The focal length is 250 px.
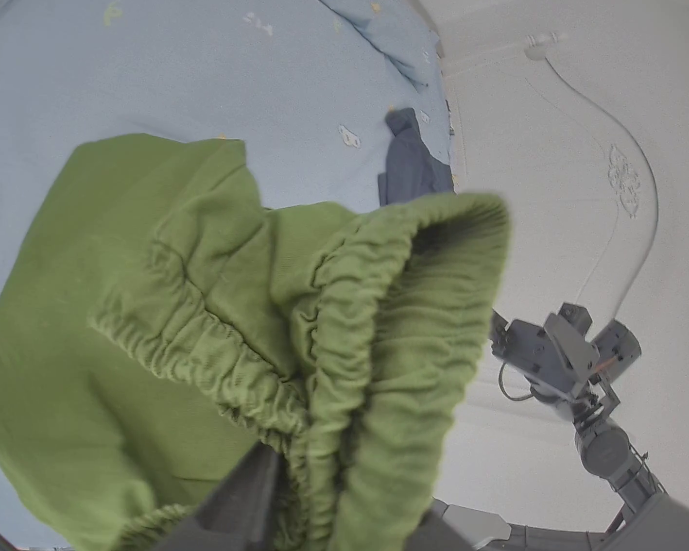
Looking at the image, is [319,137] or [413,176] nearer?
[319,137]

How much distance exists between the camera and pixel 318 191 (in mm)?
343

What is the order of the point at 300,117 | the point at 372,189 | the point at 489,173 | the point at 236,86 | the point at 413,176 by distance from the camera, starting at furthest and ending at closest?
the point at 489,173 → the point at 413,176 → the point at 372,189 → the point at 300,117 → the point at 236,86

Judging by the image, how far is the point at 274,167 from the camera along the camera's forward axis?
0.288 m

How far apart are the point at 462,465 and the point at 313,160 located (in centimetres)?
87.0

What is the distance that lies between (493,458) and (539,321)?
1.345 ft

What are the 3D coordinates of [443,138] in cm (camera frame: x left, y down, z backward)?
(-33.5, -46.0, -78.0)

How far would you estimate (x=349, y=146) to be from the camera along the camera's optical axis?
0.404 metres

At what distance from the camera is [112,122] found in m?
0.151

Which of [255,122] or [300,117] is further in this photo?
[300,117]

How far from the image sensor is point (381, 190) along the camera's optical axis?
0.469m

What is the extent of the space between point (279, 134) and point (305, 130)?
0.051m

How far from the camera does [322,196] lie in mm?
348

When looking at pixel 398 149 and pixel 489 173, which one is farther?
pixel 489 173

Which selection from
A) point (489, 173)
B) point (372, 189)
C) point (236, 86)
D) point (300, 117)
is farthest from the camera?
point (489, 173)

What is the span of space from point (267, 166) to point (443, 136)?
0.746m

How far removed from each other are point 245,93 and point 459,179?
2.631 feet

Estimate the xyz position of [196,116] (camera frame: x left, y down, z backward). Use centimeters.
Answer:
(14.7, -17.2, -21.4)

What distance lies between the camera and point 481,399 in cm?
65.3

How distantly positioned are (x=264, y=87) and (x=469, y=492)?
3.462 ft

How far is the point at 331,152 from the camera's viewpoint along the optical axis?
36.9 centimetres

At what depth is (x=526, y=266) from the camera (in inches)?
25.83

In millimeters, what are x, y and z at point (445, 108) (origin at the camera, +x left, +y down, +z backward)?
(-380, -614, -828)
